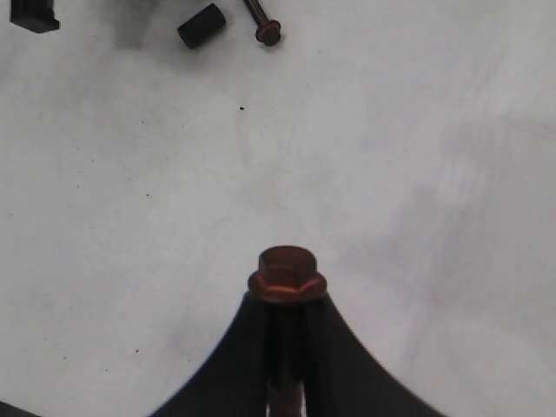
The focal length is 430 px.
- In terms of depth, which comes first from the camera: pixel <308, 213> or the copper bolt located at <286, 274>?
= copper bolt located at <286, 274>
- Any idea how far the copper bolt located at <286, 274> is from pixel <308, 213>? Give it in cm. No need to be exact.
= 20
- If I'm looking through this camera, how far away is pixel <206, 400>? Give it in cm. No need to be exact.
= 7
- quick q: pixel <539, 222> under 18cm from the cam? Reply YES or NO.
= NO.
